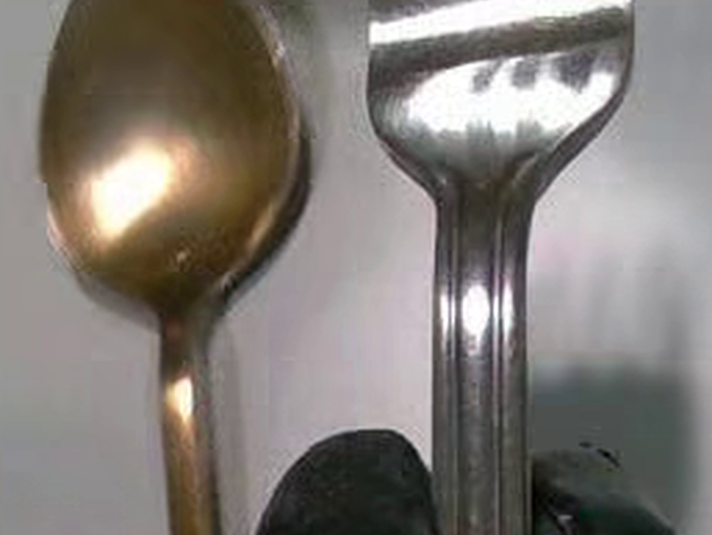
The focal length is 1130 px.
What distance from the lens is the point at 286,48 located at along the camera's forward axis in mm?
174

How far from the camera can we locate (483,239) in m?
0.10

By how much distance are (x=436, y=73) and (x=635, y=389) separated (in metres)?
0.05

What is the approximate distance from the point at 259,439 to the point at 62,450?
0.094 feet

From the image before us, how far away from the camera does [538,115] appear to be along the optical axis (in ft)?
0.36

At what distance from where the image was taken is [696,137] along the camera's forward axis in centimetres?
15.1

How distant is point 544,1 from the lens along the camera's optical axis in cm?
11.3

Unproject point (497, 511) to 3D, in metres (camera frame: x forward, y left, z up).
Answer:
(0.089, -0.011, -0.020)

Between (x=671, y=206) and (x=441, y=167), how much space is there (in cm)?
5.0

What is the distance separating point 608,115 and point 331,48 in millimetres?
72

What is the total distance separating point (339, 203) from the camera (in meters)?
0.16

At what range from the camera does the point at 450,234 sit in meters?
0.11

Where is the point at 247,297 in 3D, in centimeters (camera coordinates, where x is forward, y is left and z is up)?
(15.8, 1.5, -0.5)

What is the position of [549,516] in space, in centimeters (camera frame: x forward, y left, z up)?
(8.4, -1.5, -1.9)

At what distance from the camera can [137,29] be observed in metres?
0.16

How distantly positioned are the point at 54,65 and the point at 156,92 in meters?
0.02

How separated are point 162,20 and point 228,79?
0.043 feet

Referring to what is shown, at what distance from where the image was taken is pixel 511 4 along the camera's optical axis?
113mm
